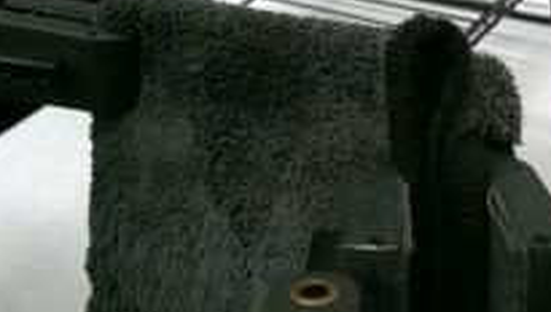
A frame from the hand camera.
The z-distance from the camera to the point at (262, 270) is 5.6in.
Comparing how far the point at (4, 68) and the point at (310, 173) are from the camera, the nearer is the point at (310, 173).
Straight-line distance, the point at (4, 68) to the point at (310, 173): 3.7in.
Measured from the camera, the point at (533, 275) is 2.7in away.
The direct distance between the point at (533, 275) and the point at (262, 270) works out to 3.3in.
The z-distance from the camera to the point at (307, 125) is 5.3in.
